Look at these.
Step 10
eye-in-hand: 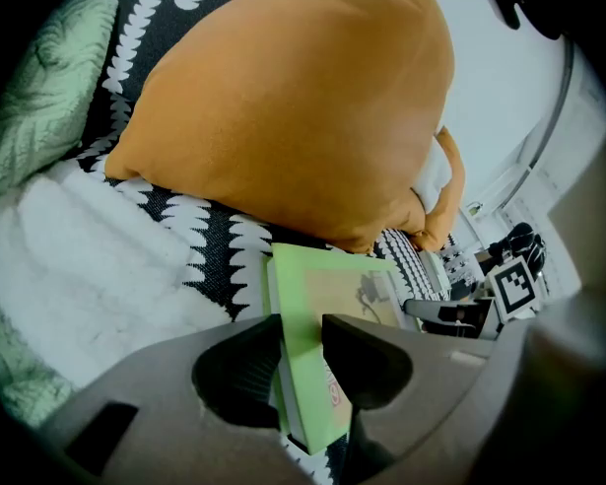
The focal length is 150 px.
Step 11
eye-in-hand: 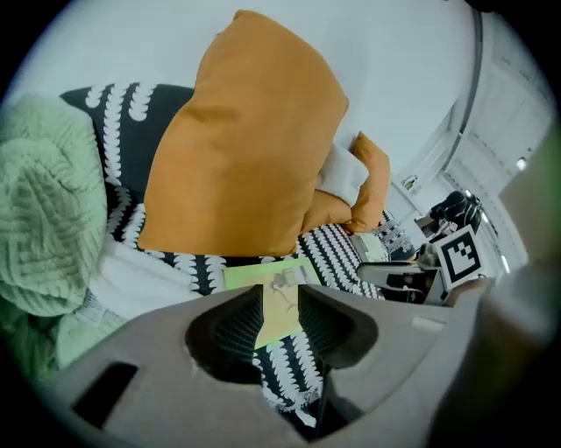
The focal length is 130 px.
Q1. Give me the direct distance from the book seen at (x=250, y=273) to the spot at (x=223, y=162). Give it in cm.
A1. About 22.4 centimetres.

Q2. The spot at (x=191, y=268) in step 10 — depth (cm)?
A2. About 9.5 centimetres.

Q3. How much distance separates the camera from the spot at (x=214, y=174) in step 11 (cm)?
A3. About 17.0 centimetres.

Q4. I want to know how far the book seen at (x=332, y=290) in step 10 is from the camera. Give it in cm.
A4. About 12.1 centimetres.

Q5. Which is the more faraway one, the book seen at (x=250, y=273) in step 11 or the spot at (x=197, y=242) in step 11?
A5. The book seen at (x=250, y=273) in step 11.

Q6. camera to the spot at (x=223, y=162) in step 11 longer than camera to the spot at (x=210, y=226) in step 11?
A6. No.

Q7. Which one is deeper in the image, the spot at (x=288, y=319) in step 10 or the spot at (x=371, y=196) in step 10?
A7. The spot at (x=371, y=196) in step 10.

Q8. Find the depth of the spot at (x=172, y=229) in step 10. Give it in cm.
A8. About 10.3 centimetres.

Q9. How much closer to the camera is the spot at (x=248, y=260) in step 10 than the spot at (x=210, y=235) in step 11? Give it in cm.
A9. 8.6 centimetres.

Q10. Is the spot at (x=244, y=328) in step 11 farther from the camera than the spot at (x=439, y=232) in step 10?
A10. No.

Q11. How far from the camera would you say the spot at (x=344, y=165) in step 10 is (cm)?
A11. About 11.3 centimetres.

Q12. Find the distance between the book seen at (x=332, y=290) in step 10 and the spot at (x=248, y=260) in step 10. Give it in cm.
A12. About 7.9 centimetres.

